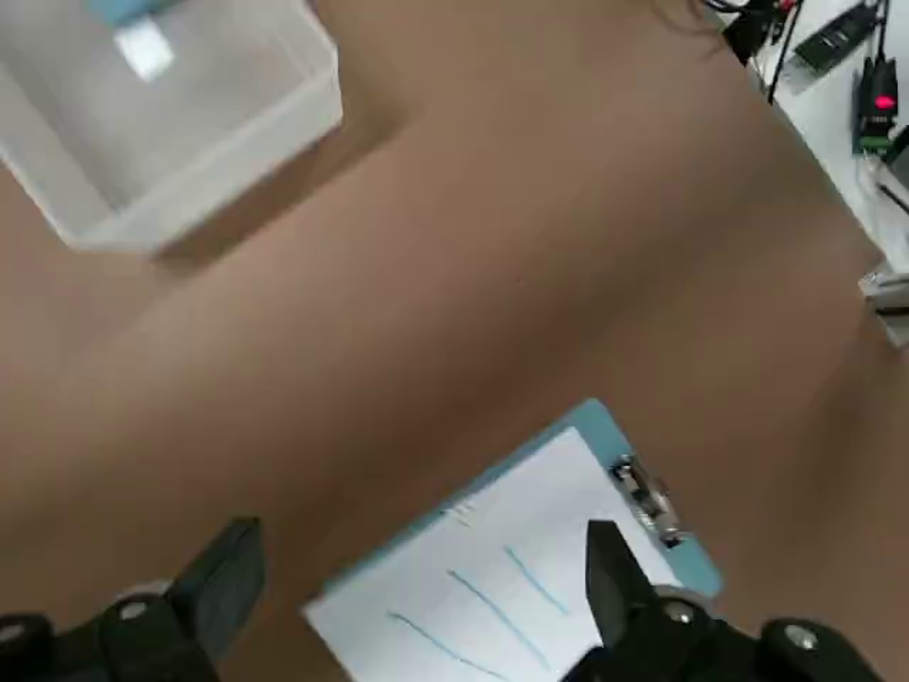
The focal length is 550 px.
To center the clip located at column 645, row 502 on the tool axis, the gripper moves 17.9 centimeters to the right and 13.8 centimeters down.
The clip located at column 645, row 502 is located 41.4 centimeters from the end effector's fingertips.
